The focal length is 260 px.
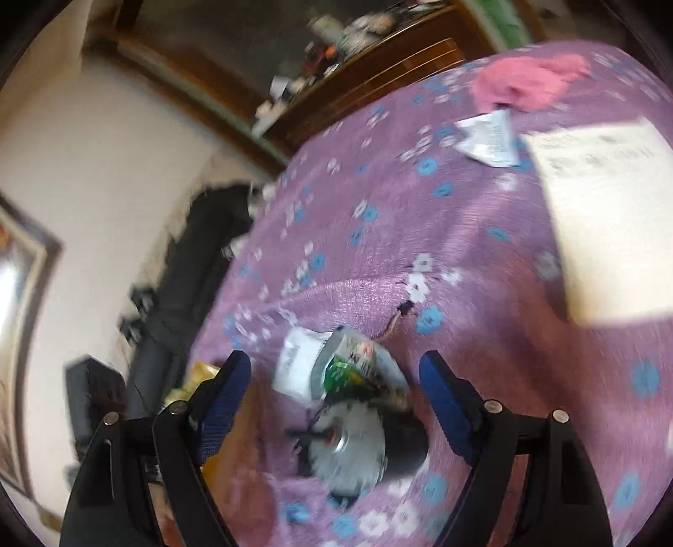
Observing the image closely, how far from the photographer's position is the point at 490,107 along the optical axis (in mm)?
224

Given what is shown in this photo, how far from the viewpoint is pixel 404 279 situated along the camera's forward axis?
0.730ft

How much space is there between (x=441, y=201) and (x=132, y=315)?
159.1 cm

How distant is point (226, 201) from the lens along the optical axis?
4.589ft

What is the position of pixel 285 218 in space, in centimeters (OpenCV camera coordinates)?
(-9.8, -12.8, 49.4)

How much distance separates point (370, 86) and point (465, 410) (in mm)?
1154

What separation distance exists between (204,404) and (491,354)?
6.34 inches

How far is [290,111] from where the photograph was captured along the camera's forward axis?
3.498 feet

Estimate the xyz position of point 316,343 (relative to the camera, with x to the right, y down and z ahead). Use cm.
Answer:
(-2.0, 6.2, 26.5)

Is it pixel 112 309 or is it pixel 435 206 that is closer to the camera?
pixel 435 206

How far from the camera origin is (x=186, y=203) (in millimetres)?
1447

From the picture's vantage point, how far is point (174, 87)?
1094mm

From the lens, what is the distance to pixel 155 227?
129.4 cm

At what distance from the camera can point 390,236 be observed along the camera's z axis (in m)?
0.267

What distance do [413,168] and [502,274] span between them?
19.4 cm

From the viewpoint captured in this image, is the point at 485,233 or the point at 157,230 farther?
the point at 157,230

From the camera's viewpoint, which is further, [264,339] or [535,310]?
[264,339]

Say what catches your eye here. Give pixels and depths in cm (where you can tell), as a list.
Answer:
- small white sachet [490, 136]: 21.0 cm
- pink cloth [530, 81]
- white card [610, 210]
- black cylinder [370, 450]: 11.8 cm
- green-and-white wrapper [353, 366]: 15.5 cm
